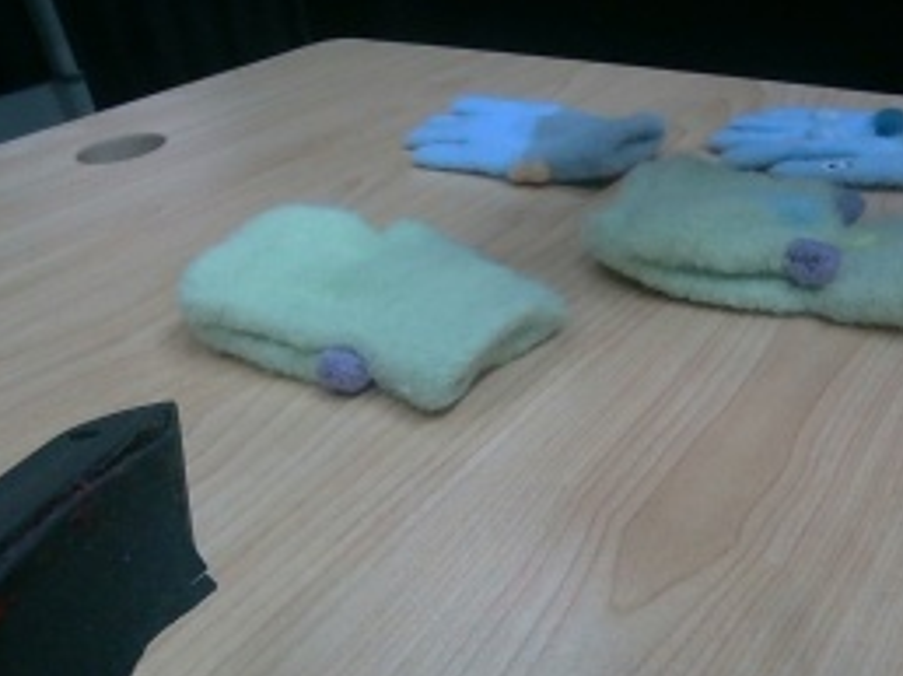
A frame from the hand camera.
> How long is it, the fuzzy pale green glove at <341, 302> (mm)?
114mm.
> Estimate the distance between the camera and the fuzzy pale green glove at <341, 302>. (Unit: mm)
232mm.
